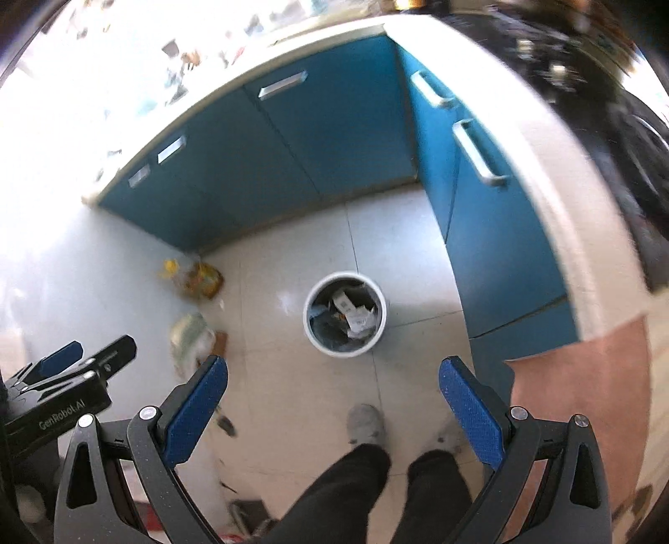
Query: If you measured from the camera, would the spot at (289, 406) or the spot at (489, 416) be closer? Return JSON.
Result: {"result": "spot at (489, 416)"}
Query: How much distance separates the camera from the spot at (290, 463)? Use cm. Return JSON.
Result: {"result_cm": 85.6}
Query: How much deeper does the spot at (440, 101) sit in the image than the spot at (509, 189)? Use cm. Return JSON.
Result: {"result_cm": 6.7}
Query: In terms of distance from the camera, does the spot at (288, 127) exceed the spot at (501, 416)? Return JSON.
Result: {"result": true}
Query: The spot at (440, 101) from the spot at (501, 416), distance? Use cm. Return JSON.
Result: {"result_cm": 48.1}
